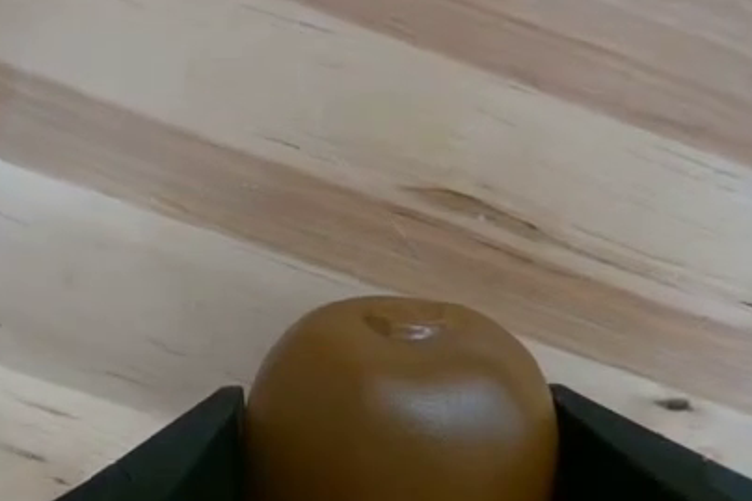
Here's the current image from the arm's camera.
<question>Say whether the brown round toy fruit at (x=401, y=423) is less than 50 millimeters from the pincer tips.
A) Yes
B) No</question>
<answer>A) Yes</answer>
